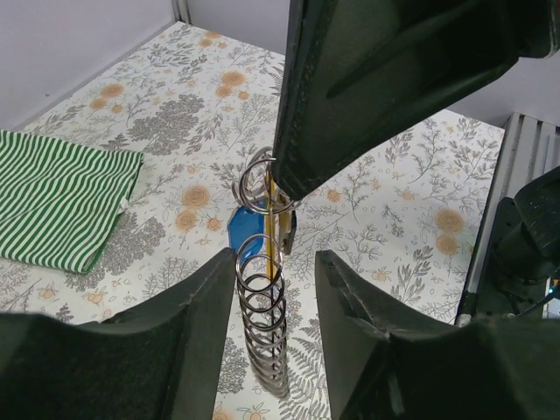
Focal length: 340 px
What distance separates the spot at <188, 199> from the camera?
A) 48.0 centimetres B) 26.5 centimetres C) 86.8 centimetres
A
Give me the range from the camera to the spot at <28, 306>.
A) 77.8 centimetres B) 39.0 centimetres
B
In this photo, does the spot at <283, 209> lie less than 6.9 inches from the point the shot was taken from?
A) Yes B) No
A
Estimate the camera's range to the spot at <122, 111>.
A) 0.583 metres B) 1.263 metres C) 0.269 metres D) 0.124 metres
A
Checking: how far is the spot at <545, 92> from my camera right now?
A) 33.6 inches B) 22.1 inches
B
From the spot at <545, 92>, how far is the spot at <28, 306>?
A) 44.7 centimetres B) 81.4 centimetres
B
